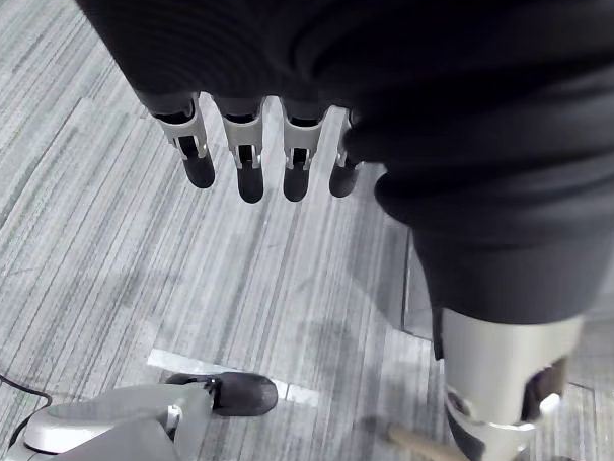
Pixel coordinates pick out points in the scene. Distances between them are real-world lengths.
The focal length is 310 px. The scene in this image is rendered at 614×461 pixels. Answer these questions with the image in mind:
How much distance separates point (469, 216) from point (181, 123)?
12.0 centimetres

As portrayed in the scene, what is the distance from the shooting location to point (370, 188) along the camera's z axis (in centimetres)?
71.9

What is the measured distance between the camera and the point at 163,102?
104mm

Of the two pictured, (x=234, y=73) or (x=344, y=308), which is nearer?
(x=234, y=73)

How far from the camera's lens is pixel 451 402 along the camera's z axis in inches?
3.16

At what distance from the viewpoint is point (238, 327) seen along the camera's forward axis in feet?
1.832

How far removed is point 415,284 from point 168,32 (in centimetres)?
65.7

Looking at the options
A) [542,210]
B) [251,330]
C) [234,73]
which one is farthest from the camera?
[251,330]

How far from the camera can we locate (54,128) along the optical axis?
63.8 centimetres

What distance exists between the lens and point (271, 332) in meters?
0.564

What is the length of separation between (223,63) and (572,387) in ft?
2.913

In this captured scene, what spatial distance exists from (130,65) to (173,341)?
0.543 meters

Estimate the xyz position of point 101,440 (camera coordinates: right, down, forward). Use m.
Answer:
(-0.156, 0.160, 0.232)

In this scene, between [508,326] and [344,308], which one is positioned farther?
[344,308]

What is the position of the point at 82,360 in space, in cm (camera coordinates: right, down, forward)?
(-36.6, 21.2, 50.1)

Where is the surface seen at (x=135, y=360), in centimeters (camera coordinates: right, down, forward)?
(-28.7, 21.8, 51.4)

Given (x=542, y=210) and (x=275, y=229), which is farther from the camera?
(x=275, y=229)

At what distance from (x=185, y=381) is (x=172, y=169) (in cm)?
41.2

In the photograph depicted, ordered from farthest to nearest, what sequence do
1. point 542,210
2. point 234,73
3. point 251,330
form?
point 251,330, point 234,73, point 542,210

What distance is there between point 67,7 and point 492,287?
1.071 metres

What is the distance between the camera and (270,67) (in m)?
0.072

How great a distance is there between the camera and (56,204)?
1.922 ft

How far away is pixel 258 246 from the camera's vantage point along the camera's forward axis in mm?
620
